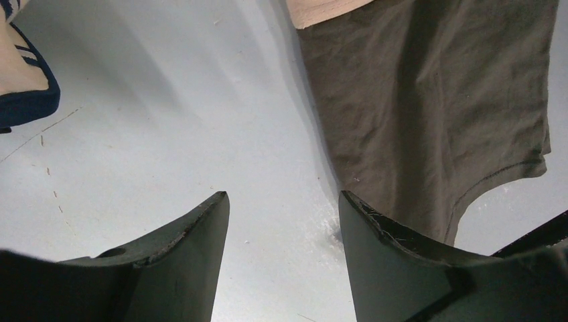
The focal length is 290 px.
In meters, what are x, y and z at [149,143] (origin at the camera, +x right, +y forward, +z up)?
(-0.085, 0.179, 0.011)

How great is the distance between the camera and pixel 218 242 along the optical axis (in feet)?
0.410

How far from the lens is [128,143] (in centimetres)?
17.7

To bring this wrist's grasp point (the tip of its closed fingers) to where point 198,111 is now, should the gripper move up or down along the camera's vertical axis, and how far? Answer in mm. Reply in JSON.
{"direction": "up", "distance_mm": 50}

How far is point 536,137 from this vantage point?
0.786ft

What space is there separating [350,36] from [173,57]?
10.7 centimetres

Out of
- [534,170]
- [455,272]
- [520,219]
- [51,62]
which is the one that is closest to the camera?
[455,272]

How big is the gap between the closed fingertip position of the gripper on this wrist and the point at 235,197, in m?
0.067

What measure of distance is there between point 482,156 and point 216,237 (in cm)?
22.9

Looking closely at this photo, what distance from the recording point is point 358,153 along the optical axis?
0.213 meters

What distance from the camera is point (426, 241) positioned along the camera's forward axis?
85 millimetres

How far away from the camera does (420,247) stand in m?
0.078

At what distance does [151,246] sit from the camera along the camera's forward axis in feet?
0.258

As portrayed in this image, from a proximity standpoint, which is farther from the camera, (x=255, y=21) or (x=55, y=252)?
(x=55, y=252)

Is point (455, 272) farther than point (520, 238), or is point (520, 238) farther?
point (520, 238)

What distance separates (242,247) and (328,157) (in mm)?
96

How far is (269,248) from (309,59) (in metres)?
0.145

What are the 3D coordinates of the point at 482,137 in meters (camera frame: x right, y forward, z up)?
(0.159, 0.231, 0.019)

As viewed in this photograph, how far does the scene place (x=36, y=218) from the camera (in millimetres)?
182

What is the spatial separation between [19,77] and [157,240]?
0.089 m

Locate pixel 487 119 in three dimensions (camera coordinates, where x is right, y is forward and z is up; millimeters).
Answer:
(159, 225, 33)

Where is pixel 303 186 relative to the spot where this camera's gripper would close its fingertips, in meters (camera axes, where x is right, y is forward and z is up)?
(0.014, 0.065, 0.000)

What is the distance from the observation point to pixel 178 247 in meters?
0.080

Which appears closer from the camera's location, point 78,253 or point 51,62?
point 51,62

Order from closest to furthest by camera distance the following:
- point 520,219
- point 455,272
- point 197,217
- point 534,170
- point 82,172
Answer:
1. point 455,272
2. point 197,217
3. point 82,172
4. point 534,170
5. point 520,219

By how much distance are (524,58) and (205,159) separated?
9.58 inches

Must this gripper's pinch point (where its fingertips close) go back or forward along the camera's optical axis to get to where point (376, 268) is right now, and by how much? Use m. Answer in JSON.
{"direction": "back", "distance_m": 0.061}
